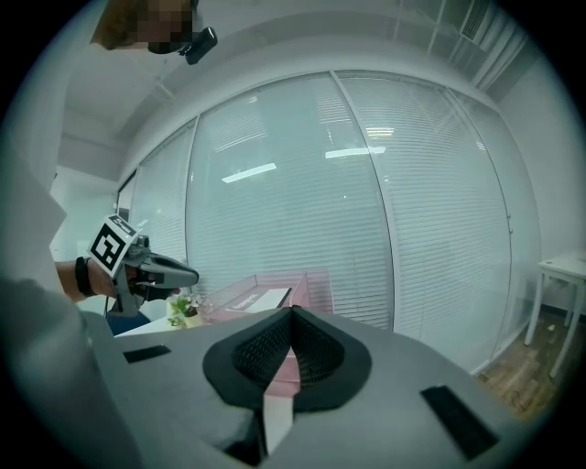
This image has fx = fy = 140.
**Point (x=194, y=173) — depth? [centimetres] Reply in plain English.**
The z-distance from the camera to point (x=194, y=173) is 76.0 centimetres.

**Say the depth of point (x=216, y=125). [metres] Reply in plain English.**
In this image, the depth of point (x=216, y=125) is roughly 0.766 metres.

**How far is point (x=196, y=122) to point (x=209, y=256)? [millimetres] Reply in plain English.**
The real-world distance between point (x=196, y=122) and point (x=209, y=256) is approximately 1103 millimetres.

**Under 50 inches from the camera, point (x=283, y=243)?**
yes

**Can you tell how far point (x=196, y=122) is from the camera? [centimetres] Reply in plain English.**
The camera is separated from point (x=196, y=122) by 80.4 centimetres.

